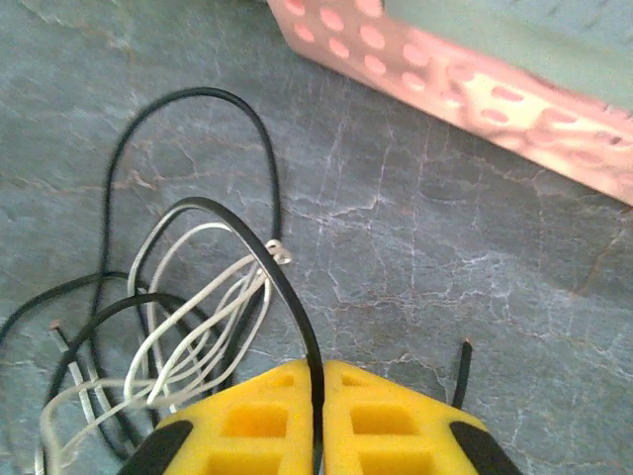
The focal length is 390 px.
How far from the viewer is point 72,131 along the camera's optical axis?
6.96 inches

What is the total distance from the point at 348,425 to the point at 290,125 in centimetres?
12.4

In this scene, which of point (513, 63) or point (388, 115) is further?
point (388, 115)

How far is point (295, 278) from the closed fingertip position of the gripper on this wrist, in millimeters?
61

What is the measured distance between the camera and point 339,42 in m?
0.130

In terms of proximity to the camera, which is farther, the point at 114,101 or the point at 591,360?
the point at 114,101

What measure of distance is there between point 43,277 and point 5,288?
0.019 m

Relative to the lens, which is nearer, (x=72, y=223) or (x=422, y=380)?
(x=422, y=380)

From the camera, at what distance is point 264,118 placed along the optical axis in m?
0.162

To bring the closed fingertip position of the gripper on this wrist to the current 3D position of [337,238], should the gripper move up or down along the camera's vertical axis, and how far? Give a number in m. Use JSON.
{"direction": "up", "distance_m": 0.033}

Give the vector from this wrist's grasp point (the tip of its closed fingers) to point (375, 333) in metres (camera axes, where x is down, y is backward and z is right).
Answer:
(0.002, -0.049, 0.020)

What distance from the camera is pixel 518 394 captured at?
0.132 metres

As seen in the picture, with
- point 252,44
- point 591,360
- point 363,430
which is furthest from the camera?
point 252,44

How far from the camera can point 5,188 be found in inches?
7.02

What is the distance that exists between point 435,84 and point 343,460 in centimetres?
10.9

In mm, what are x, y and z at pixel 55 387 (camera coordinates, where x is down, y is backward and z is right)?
(64, -159, -110)

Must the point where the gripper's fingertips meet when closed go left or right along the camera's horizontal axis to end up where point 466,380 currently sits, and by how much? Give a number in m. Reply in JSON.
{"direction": "right", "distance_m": 0.051}

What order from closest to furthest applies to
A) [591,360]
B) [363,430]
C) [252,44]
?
[363,430] < [591,360] < [252,44]

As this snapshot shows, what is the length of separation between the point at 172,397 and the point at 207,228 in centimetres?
6.7

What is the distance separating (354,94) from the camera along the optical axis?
15.7 cm

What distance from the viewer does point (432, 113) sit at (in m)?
0.145

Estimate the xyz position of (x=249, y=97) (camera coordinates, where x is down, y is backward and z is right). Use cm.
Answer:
(-5.8, -16.5, -3.0)

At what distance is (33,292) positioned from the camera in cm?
16.8

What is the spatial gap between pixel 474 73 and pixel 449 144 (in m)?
0.046

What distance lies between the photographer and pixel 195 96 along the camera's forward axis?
0.169m

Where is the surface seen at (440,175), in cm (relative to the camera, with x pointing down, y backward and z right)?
(-2.2, -14.7, 4.6)

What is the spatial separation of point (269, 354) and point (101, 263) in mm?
83
